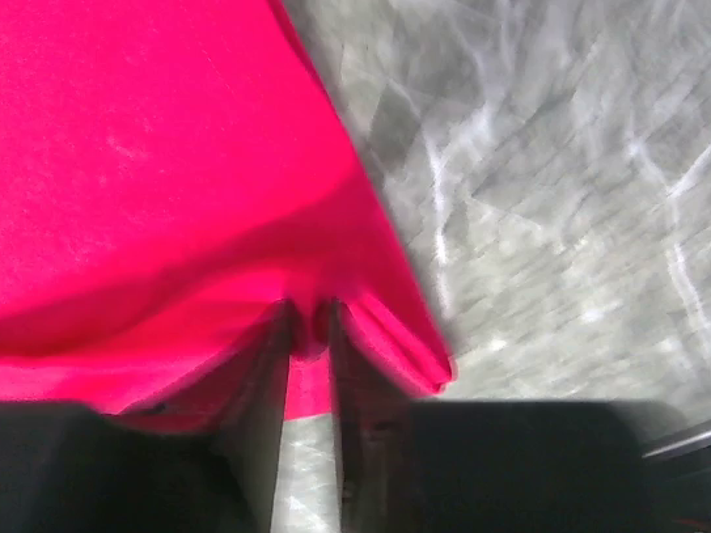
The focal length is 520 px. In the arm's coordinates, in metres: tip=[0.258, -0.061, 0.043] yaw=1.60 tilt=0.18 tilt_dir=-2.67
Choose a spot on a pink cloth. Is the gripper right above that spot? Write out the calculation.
Pink cloth: at (130, 172)
Spot straight below the gripper: (317, 250)
Offset right in the image ≈ -0.056 m
Offset up in the image ≈ 0.028 m
Image right, in the arm's axes = (cos(yaw), sin(yaw)) = (cos(1.60), sin(1.60)) = (-0.029, 1.000)
Image up, in the arm's axes = (-sin(yaw), cos(yaw)) = (-1.000, -0.029)
Move = offset right · image right + offset up · image up = -0.056 · (-0.029, 1.000) + 0.028 · (-1.000, -0.029) = (-0.026, -0.057) m
New position = tip + move = (0.258, -0.061) + (-0.026, -0.057) = (0.232, -0.118) m
Distance to move = √((-0.026)² + (-0.057)²) = 0.063 m
Lined up (within 0.02 m)? 0.063 ≥ 0.02, so no
